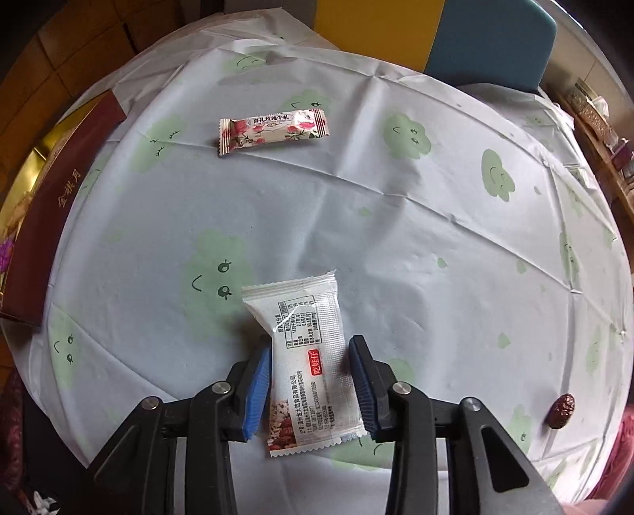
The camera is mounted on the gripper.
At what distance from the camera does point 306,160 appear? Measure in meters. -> 0.159
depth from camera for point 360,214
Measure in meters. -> 0.147
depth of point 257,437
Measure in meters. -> 0.107
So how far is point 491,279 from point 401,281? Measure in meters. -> 0.075
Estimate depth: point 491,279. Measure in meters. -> 0.137
